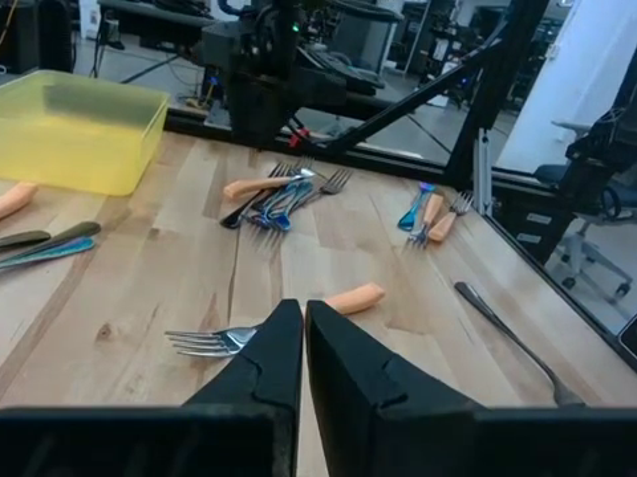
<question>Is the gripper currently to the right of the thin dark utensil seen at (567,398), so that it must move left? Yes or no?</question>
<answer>no</answer>
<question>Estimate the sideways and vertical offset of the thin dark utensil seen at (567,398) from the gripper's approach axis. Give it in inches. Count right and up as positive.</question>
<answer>[8.8, -6.7]</answer>
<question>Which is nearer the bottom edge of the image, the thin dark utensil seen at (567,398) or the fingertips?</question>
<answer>the thin dark utensil seen at (567,398)</answer>
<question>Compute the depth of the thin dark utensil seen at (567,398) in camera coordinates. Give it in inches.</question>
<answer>12.9</answer>
